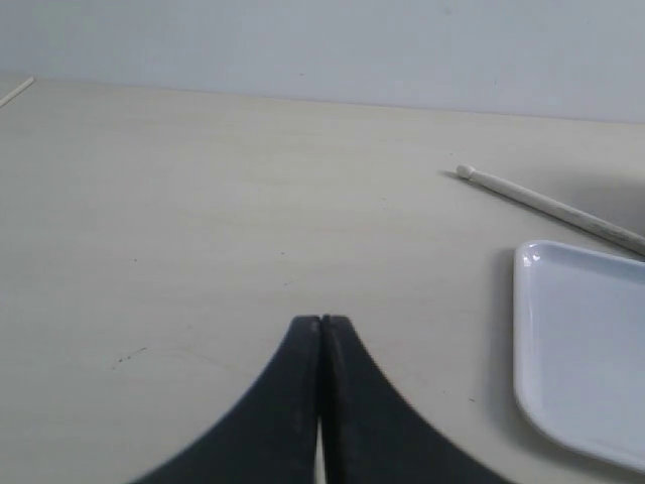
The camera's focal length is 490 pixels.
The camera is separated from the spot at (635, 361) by 330 mm.
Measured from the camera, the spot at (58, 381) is 291 mm away.
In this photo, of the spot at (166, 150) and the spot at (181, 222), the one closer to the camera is the spot at (181, 222).
